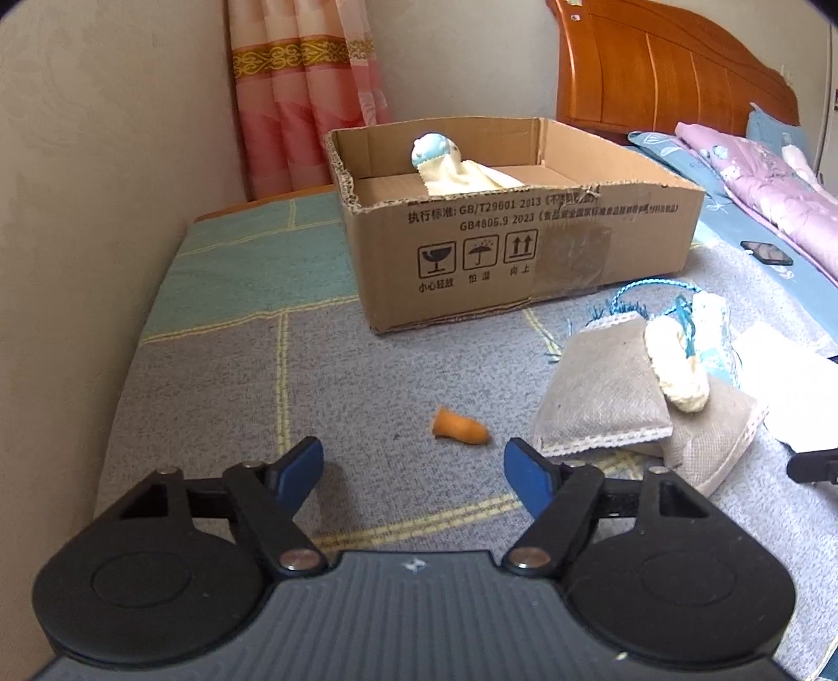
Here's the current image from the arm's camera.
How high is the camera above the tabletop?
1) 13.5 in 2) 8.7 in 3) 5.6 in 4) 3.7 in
3) 5.6 in
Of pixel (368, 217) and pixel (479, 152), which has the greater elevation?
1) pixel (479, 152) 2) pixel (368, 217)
2) pixel (368, 217)
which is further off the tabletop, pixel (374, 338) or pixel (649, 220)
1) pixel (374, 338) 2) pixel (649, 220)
2) pixel (649, 220)
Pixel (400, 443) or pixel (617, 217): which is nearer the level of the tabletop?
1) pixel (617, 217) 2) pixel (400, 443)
2) pixel (400, 443)
